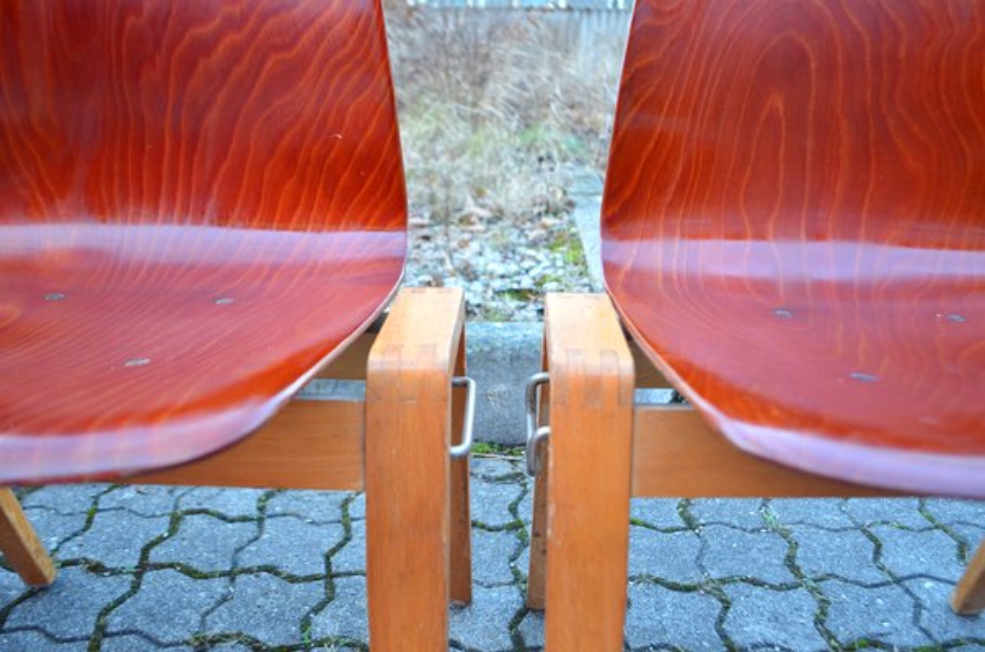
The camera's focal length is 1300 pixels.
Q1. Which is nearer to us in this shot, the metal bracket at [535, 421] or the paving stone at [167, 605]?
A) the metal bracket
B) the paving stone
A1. A

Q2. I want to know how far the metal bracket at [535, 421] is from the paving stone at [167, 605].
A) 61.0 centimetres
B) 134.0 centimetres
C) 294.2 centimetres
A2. A

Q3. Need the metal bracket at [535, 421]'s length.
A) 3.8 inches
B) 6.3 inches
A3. A

